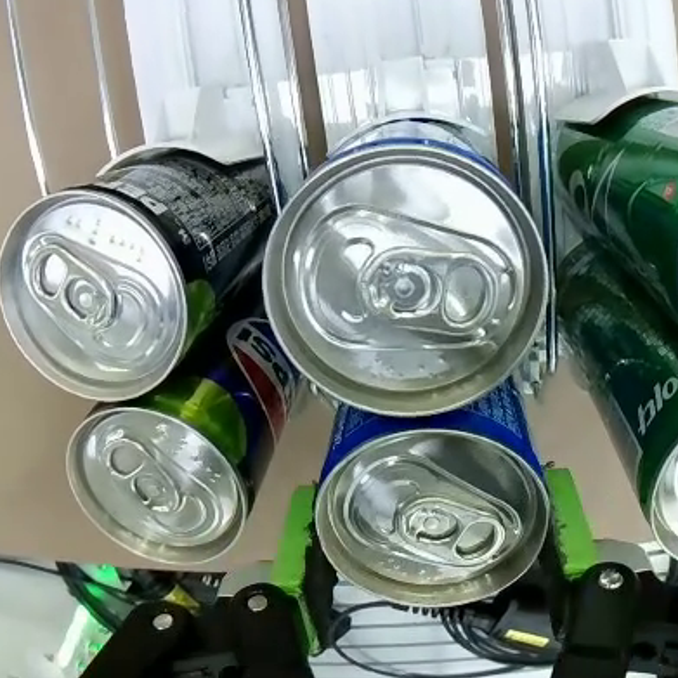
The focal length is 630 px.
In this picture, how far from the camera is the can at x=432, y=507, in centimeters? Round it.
12 cm
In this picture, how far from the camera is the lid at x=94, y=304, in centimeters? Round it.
13 cm
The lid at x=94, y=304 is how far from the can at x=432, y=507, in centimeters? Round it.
9 cm
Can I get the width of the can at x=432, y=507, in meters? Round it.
0.05 m
